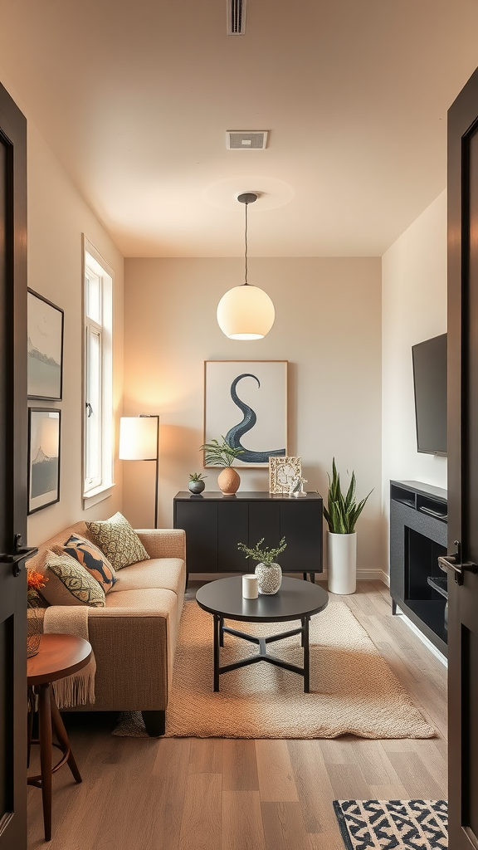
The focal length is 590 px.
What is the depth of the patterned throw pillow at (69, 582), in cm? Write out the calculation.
Edge pixels: (41, 592), (104, 592)
Physical size ≈ 27.6 cm
Size in the image = 104 - 41 = 63 px
Distance = focal length · physical size / size in the image = 590 · 27.6 / 63 = 258.5 cm
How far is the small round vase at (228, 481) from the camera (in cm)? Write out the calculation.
Edge pixels: (228, 466), (228, 495)
Physical size ≈ 23.2 cm
Size in the image = 495 - 466 = 29 px
Distance = focal length · physical size / size in the image = 590 · 23.2 / 29 = 472.0 cm
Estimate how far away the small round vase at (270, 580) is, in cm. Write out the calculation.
Edge pixels: (273, 562), (273, 594)
Physical size ≈ 16.9 cm
Size in the image = 594 - 562 = 32 px
Distance = focal length · physical size / size in the image = 590 · 16.9 / 32 = 311.6 cm
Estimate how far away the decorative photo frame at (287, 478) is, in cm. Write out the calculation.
Edge pixels: (285, 456), (285, 495)
Physical size ≈ 32.5 cm
Size in the image = 495 - 456 = 39 px
Distance = focal length · physical size / size in the image = 590 · 32.5 / 39 = 491.7 cm
